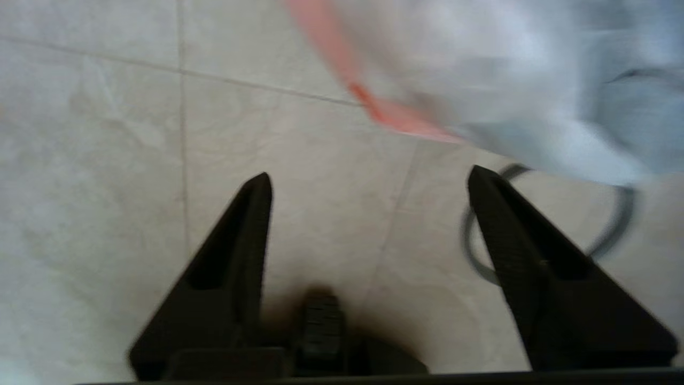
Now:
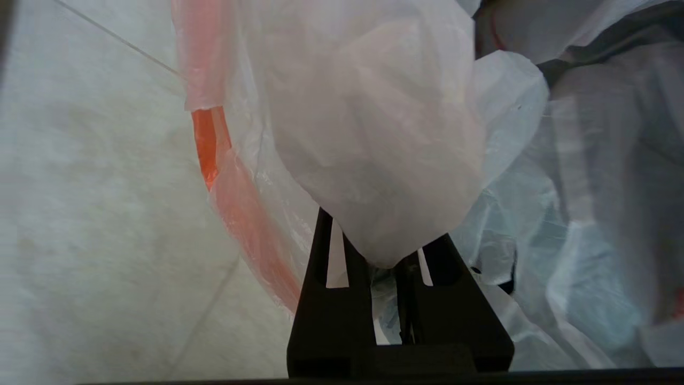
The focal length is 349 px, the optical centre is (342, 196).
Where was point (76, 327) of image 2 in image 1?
[102, 306]
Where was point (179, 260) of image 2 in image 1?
[141, 223]
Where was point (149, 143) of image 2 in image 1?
[62, 136]
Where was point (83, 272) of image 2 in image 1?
[80, 261]
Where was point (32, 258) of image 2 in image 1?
[40, 263]
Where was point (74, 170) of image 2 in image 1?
[24, 182]
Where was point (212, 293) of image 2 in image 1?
[180, 240]
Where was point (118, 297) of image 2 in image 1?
[116, 270]
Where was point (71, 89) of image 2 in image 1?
out of view
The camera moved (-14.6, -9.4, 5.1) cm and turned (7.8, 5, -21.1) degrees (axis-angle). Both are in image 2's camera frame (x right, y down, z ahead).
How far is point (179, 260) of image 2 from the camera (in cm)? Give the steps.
Same point in image 1: (141, 223)
Lens distortion: small
Corrected for the turn = (141, 223) rotated by (-7.8, -5, 21.1) degrees = (93, 188)
Parallax in x = 93 - 179 = -86 px
Pixels from centre = 93 - 342 = -249 px
Depth = (focal length * move right - pixels from centre * move ahead) / parallax = (349 * (-14.6) - (-249) * 5.1) / (-86) = (-5095.4 - (-1269.9)) / (-86) = -3825.5 / (-86) = 44.5 cm
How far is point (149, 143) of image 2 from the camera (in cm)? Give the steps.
Same point in image 1: (62, 136)
Lens distortion: small
Corrected for the turn = (62, 136) rotated by (-7.8, -5, 21.1) degrees = (54, 75)
Parallax in x = 54 - 149 = -95 px
Pixels from centre = 54 - 342 = -288 px
Depth = (focal length * move right - pixels from centre * move ahead) / parallax = (349 * (-14.6) - (-288) * 5.1) / (-95) = (-5095.4 - (-1468.8)) / (-95) = -3626.6 / (-95) = 38.2 cm
